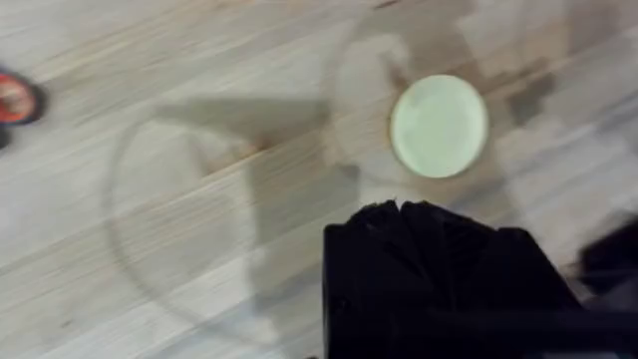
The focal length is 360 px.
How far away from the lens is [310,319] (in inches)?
16.10

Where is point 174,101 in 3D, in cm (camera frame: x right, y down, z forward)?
(-13.9, -8.1, 35.8)

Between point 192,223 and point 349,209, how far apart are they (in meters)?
0.167

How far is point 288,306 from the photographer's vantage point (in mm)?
402

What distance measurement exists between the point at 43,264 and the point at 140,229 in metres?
0.091

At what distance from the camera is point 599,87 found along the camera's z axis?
45.8cm

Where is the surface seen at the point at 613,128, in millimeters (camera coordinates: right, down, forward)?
(385, -71, 470)

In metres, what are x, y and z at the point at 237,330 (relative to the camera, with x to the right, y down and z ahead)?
(-0.084, 0.159, 0.392)

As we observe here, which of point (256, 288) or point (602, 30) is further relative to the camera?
point (602, 30)

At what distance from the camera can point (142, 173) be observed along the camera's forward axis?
0.357 meters

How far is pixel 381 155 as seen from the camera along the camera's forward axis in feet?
1.336

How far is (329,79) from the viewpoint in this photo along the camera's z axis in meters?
0.387

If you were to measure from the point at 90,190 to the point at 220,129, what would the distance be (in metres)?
0.137

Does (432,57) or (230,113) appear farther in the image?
(432,57)

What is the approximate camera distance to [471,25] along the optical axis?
16.28 inches

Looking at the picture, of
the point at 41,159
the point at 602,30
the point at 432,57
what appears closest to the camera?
the point at 41,159

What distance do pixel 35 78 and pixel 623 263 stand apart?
2.308ft

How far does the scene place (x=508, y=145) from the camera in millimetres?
440

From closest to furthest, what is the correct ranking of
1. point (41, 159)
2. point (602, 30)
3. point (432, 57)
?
1. point (41, 159)
2. point (432, 57)
3. point (602, 30)

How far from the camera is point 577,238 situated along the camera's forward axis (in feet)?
1.565

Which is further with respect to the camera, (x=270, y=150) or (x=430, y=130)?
(x=430, y=130)

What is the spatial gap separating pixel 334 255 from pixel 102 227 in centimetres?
29.9

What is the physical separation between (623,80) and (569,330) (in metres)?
0.515
